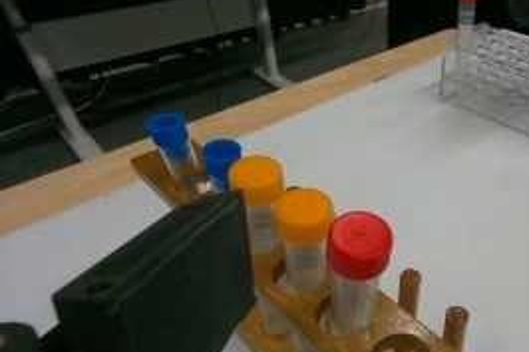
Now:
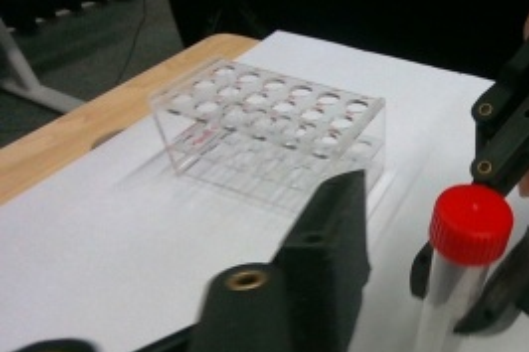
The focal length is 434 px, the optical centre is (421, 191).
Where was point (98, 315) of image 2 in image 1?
[399, 161]
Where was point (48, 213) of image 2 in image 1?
[362, 107]
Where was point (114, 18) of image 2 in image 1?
[332, 33]
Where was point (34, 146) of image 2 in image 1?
[341, 76]
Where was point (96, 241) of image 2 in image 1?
[392, 126]
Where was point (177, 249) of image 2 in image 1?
[444, 140]
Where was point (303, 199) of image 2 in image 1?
out of view
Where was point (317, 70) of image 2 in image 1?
out of view
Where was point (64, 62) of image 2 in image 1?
[294, 60]
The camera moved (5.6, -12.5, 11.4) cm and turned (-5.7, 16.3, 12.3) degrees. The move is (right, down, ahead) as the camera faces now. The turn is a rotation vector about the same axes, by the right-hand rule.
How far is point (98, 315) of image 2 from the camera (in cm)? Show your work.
Same point in image 1: (399, 161)
Lens distortion: small
Corrected for the turn = (399, 161) rotated by (5.7, -16.3, -12.3) degrees = (258, 134)
Disparity in y = 134 − 315 = -181 px
Pixels from centre = 134 − 191 = -57 px
Depth = (focal length × move down − pixels from centre × move ahead) ÷ disparity = (434 × (-12.5) − (-57) × 11.4) ÷ (-181) = (-5425 − (-649.8)) ÷ (-181) = -4775.2 ÷ (-181) = 26.4 cm
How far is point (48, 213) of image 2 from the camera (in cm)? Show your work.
Same point in image 1: (362, 107)
Lens distortion: small
Corrected for the turn = (362, 107) rotated by (5.7, -16.3, -12.3) degrees = (201, 82)
Disparity in x = 201 − 48 = 153 px
Pixels from centre = 201 − 421 = -220 px
Depth = (focal length × move right − pixels from centre × move ahead) ÷ disparity = (434 × 5.6 − (-220) × 11.4) ÷ 153 = (2430.4 − (-2508)) ÷ 153 = 4938.4 ÷ 153 = 32.3 cm
